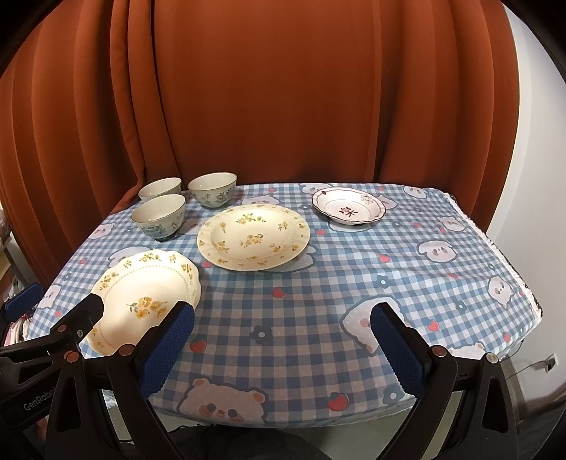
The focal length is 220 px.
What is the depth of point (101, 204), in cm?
56.9
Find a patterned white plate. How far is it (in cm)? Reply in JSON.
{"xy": [348, 206], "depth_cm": 53.1}
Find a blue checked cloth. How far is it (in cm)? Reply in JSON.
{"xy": [282, 349], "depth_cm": 25.2}
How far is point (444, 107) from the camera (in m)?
0.463
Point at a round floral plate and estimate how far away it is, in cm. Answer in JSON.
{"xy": [248, 237], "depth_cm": 43.0}
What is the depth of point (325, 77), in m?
0.449
